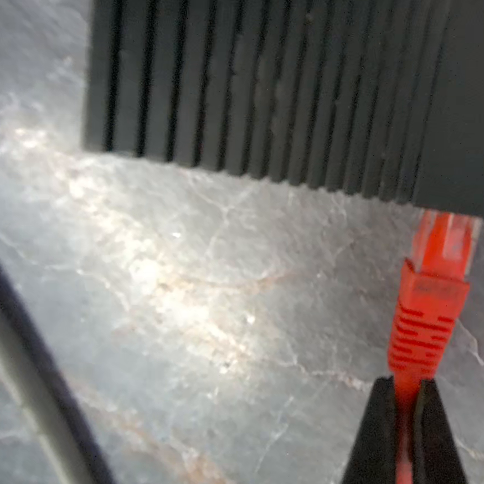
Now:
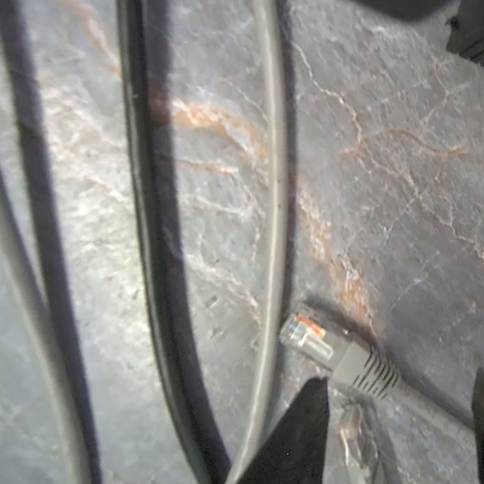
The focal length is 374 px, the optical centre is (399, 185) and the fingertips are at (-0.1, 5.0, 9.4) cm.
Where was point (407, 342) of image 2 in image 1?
out of view
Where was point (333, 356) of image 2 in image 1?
out of view
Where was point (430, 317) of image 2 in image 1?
[309, 466]
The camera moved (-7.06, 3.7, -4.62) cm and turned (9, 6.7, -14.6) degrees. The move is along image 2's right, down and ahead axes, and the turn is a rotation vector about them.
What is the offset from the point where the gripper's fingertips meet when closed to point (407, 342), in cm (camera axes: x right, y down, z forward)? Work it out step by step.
Match in image 1: out of view, so can't triangulate
Depth by eye ≈ 13.9 cm
Right of the camera ≈ 0.3 cm
Down from the camera ≈ 5.5 cm
Offset = (right, down, depth) - fingertips = (0.3, 5.5, 13.9) - (-0.1, 5.0, 9.4) = (0.4, 0.5, 4.5) cm
Would closing now pinch that exact spot? no
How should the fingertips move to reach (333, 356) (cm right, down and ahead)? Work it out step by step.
Match in image 1: out of view, so can't triangulate
Depth by eye ≈ 12.4 cm
Right of the camera ≈ -2.2 cm
Down from the camera ≈ 5.3 cm
Offset = (right, down, depth) - fingertips = (-2.2, 5.3, 12.4) - (-0.1, 5.0, 9.4) = (-2.1, 0.3, 3.0) cm
Would closing now pinch that exact spot? no
